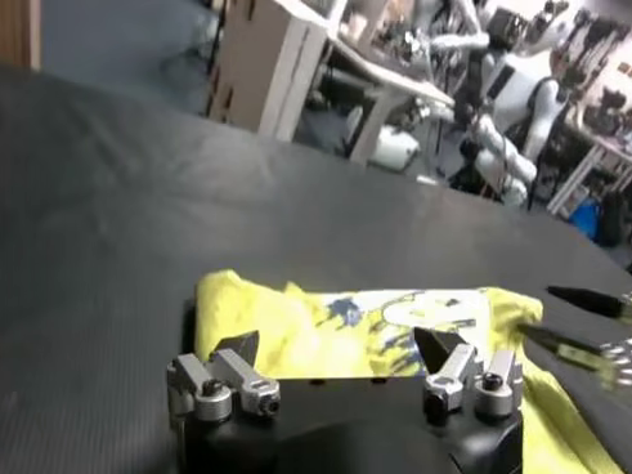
the depth at the spot at 144,177?
435 millimetres
Guess how far the spot at 89,424 is from the lens.
223 millimetres
Check: the spot at 93,103 nearer than 280 millimetres to camera?
no
What's the as-the-crow-flies distance from the spot at 93,103 to the spot at 516,246?
678 millimetres
Checking: how far is the spot at 516,246 from my camera right now?
727 millimetres
Less than 100 millimetres from the camera: is that where the spot at 120,419 is?
no
How far into the scene is the spot at 111,344, counting from the camera?
267 millimetres
Now find how far the spot at 144,177 is from the spot at 111,344.
217 millimetres
